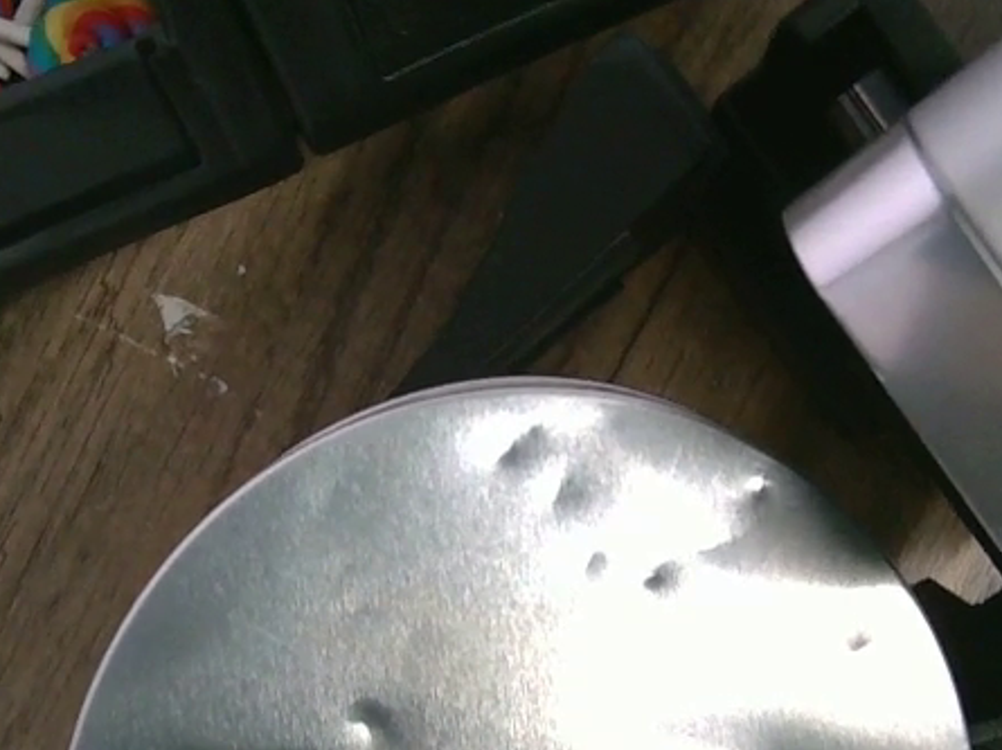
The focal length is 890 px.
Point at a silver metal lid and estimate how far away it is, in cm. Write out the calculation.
Location: (528, 706)
Endpoints: (89, 698), (956, 701)
Apparent size = sqrt((956 - 89)**2 + (701 - 698)**2) = 867 px
Actual size ~ 7.7 cm
Depth = focal length * actual size / apparent size = 890 * 7.7 / 867 = 7.9 cm
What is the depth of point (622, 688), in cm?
7.8
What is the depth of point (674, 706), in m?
0.078
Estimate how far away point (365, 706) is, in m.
0.076
